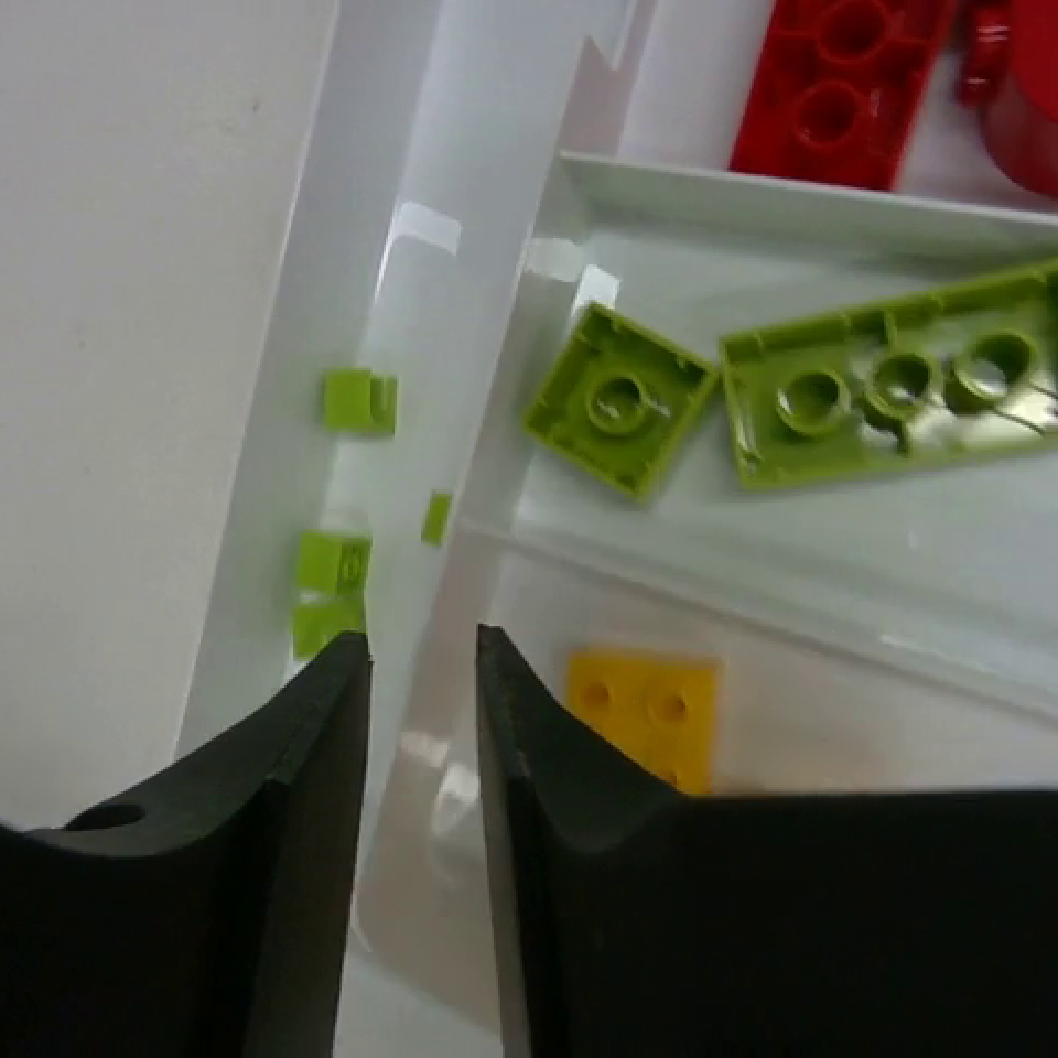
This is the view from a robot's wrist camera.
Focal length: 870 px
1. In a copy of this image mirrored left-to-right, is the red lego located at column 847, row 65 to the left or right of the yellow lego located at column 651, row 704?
Left
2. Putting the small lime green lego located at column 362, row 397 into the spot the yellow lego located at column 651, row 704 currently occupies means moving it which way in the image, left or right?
Right
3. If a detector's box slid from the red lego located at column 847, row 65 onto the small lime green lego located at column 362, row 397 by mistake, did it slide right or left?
Left
